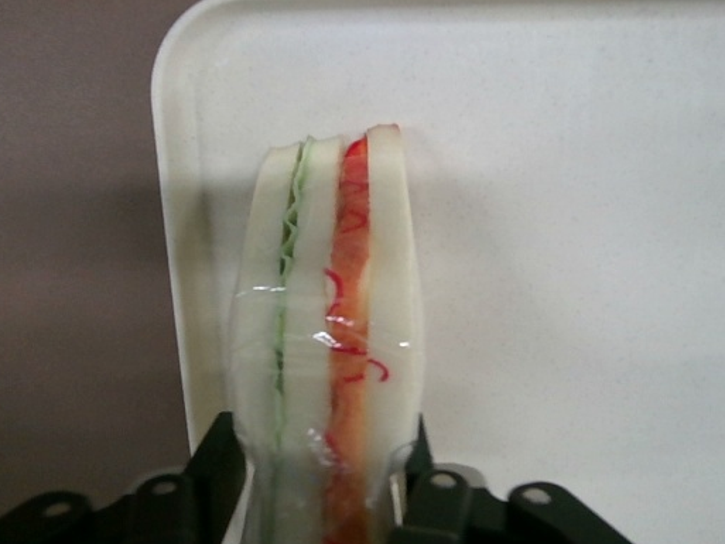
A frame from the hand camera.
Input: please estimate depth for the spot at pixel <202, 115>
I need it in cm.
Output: 19 cm.
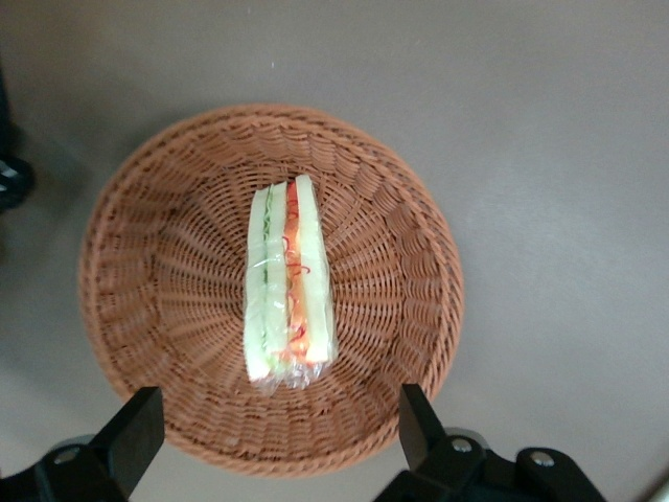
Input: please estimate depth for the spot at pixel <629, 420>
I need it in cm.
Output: 36 cm.
